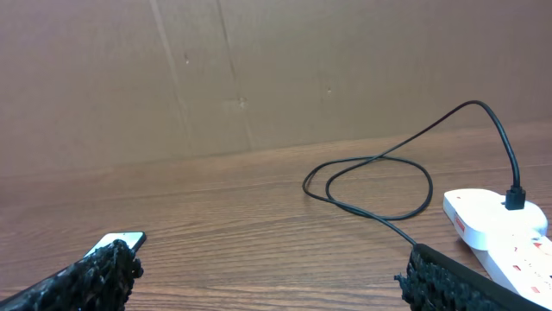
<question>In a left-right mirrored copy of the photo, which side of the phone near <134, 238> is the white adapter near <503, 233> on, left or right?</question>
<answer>Left</answer>
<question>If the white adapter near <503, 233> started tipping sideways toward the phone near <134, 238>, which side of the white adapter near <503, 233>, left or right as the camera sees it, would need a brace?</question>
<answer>Left</answer>
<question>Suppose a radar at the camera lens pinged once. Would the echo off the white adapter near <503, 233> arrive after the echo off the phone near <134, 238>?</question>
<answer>No</answer>
